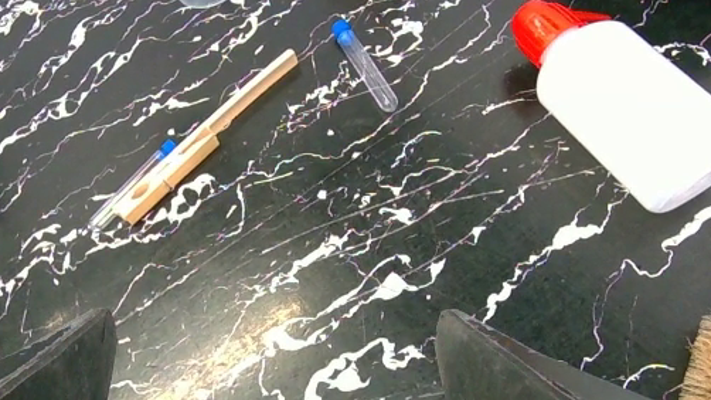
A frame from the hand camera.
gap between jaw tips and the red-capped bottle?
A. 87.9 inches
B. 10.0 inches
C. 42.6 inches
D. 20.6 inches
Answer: B
